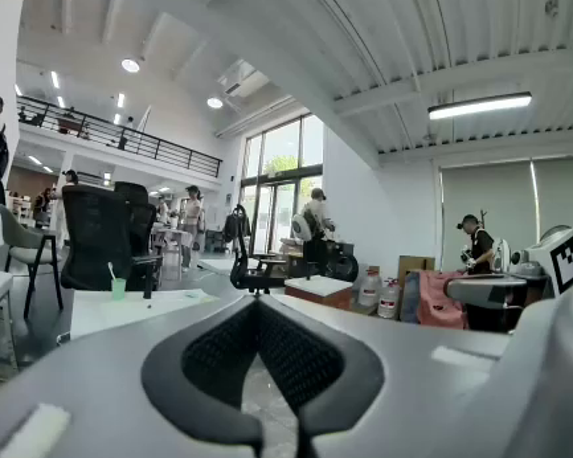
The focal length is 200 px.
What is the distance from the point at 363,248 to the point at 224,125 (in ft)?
22.267

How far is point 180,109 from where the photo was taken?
5.758 metres

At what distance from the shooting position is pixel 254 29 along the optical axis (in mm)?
1160

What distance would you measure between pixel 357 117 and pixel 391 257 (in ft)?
8.250

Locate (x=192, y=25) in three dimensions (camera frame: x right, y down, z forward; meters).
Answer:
(-0.642, -1.464, 0.897)

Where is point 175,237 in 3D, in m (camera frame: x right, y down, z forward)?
(-1.761, 0.178, 2.907)

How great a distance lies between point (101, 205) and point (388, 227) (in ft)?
13.398

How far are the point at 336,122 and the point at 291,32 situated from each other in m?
1.287

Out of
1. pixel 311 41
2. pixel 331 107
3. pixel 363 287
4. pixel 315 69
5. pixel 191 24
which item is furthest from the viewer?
pixel 363 287

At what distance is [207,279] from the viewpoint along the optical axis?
309.9cm

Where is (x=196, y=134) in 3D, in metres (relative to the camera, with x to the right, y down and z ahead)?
(-3.361, -3.542, 6.482)

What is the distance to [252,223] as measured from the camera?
6397 mm

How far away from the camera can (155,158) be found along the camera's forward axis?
18.223 feet

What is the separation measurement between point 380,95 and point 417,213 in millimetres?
2311

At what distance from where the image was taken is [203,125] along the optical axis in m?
6.563

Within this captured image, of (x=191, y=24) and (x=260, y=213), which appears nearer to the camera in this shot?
(x=191, y=24)

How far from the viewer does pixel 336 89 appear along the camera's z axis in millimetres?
2028

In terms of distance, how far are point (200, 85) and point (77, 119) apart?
4.162 m

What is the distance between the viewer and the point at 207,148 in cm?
694.4

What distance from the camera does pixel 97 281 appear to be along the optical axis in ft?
2.657

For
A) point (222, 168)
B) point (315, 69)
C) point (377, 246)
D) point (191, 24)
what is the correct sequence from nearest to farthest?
point (191, 24)
point (315, 69)
point (377, 246)
point (222, 168)

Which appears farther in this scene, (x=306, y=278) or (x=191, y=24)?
(x=306, y=278)

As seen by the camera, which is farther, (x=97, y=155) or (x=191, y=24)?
(x=97, y=155)
